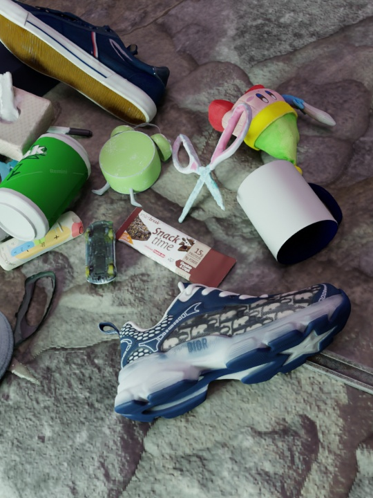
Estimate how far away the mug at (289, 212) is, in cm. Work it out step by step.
Edges: (262, 164), (319, 251)
Real span parallel to the image plane ≈ 12.3 cm
Span in the image = √((319 - 262)² + (251 - 164)²) = 104 px
Focal length ≈ 630 px
Depth = focal length × real span / span in the image = 630 × 12.3 / 104 = 74.5 cm
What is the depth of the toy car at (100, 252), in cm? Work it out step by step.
Edges: (100, 220), (101, 284)
Real span parallel to the image plane ≈ 8.3 cm
Span in the image = √((101 - 100)² + (284 - 220)²) = 64 px
Depth = focal length × real span / span in the image = 630 × 8.3 / 64 = 81.7 cm
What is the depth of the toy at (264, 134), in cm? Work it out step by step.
Edges: (208, 107), (335, 123)
Real span parallel to the image plane ≈ 16.7 cm
Span in the image = √((335 - 208)² + (123 - 107)²) = 128 px
Depth = focal length × real span / span in the image = 630 × 16.7 / 128 = 82.2 cm
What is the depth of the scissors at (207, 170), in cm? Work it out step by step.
Edges: (248, 104), (179, 222)
Real span parallel to the image plane ≈ 17.4 cm
Span in the image = √((248 - 179)² + (222 - 104)²) = 137 px
Depth = focal length × real span / span in the image = 630 × 17.4 / 137 = 80.0 cm
